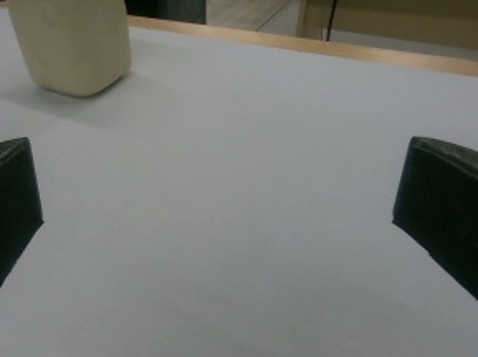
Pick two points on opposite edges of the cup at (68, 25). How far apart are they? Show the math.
Physical size ≈ 9.6 cm
Opposite edges: (16, 33), (125, 18)
Size in the image = √((125 - 16)² + (33 - 18)²) = 110 px
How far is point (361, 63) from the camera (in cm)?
37.6
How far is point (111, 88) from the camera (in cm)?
35.0
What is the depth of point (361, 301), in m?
0.167
